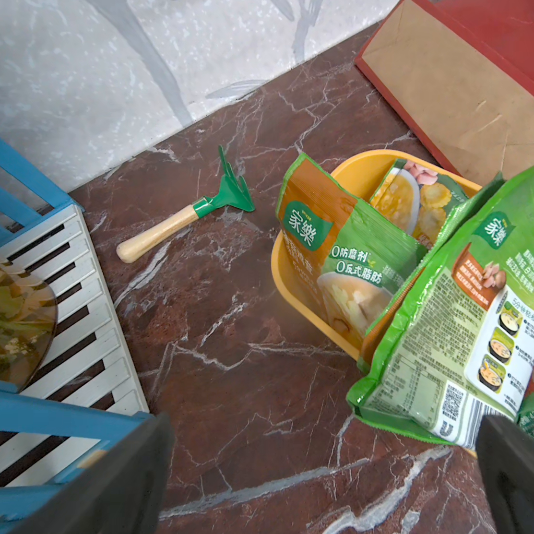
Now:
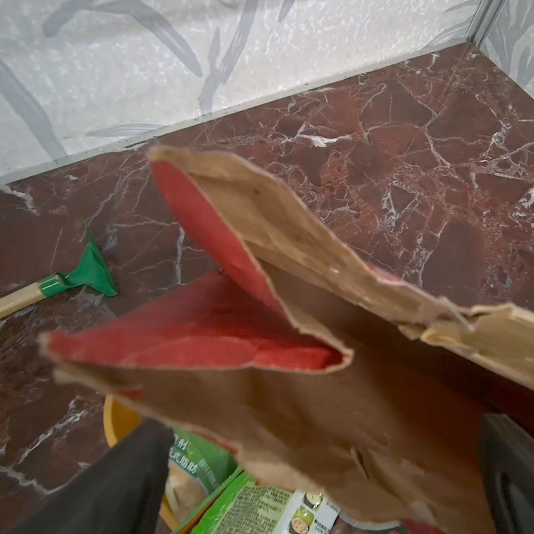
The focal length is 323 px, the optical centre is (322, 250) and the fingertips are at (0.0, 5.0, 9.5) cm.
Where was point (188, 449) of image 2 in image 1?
[369, 260]
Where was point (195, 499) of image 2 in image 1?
[382, 307]
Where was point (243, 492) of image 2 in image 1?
[441, 282]
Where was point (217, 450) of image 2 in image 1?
[400, 249]
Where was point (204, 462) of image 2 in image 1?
[388, 268]
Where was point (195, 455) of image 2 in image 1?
[377, 264]
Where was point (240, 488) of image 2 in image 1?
[437, 275]
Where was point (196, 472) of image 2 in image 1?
[381, 281]
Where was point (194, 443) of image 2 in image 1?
[375, 251]
